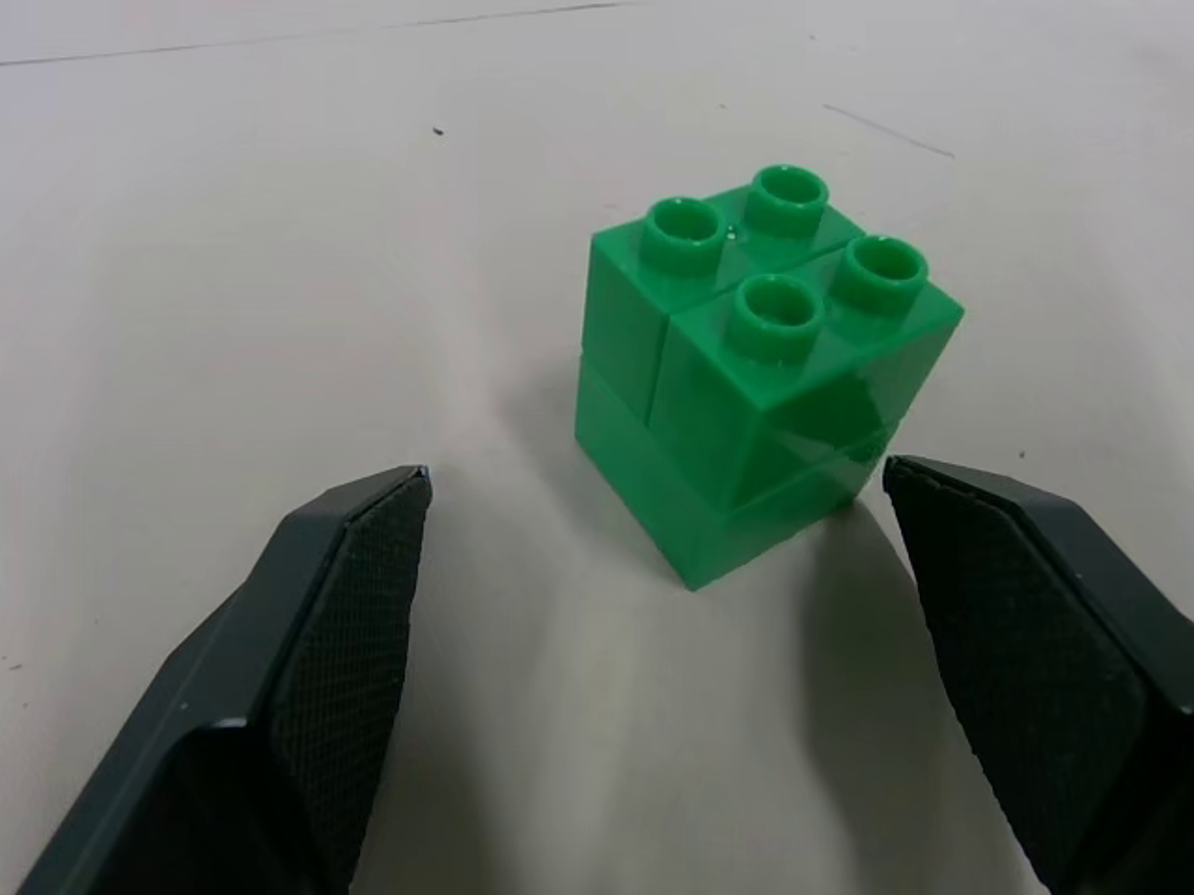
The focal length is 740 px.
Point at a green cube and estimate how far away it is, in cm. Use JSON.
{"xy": [765, 371], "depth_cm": 7.5}
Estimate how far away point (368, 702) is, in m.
0.076
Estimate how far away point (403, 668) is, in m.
0.089
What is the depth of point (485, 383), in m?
0.123
